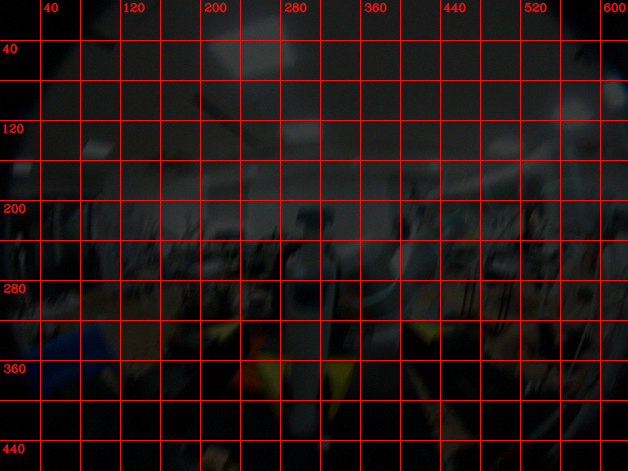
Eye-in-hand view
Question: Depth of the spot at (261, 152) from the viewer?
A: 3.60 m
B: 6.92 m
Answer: A

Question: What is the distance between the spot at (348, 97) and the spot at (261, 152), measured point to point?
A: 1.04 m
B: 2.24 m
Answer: B

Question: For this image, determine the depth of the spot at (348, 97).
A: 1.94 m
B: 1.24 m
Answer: A

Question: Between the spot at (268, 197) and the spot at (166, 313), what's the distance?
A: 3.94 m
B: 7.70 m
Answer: A

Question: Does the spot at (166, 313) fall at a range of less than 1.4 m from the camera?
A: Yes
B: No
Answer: B

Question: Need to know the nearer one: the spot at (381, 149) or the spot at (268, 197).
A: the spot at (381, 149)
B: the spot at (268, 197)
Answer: A

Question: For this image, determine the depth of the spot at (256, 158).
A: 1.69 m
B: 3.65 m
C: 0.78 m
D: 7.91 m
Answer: B

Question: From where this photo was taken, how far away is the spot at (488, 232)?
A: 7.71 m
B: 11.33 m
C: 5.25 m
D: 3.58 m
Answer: D

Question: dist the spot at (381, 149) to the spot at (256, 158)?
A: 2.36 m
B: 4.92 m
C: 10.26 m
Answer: A

